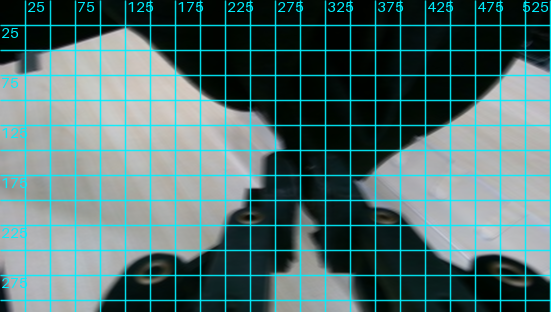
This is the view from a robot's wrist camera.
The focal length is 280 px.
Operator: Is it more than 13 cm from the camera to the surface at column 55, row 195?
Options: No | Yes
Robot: Yes
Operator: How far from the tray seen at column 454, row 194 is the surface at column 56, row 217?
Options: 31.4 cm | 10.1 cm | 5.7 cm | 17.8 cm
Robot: 31.4 cm
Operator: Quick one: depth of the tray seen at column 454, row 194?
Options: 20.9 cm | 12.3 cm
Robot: 20.9 cm
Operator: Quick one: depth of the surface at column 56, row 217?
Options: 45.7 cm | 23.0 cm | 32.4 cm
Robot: 23.0 cm
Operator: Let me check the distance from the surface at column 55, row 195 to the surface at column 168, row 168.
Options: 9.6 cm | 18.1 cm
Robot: 9.6 cm
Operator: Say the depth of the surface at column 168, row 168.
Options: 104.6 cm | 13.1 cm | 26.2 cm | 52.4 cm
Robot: 26.2 cm
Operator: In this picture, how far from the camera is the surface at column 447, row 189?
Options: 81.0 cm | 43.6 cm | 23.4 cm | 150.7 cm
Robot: 23.4 cm
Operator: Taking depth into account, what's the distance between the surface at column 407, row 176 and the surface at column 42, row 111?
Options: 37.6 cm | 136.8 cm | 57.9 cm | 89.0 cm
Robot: 37.6 cm
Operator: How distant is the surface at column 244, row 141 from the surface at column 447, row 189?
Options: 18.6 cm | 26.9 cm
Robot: 18.6 cm
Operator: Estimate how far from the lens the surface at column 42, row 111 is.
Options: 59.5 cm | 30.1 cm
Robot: 30.1 cm
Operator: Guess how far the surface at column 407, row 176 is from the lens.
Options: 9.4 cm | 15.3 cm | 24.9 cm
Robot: 24.9 cm
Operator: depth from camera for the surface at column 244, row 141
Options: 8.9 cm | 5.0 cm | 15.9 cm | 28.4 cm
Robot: 28.4 cm
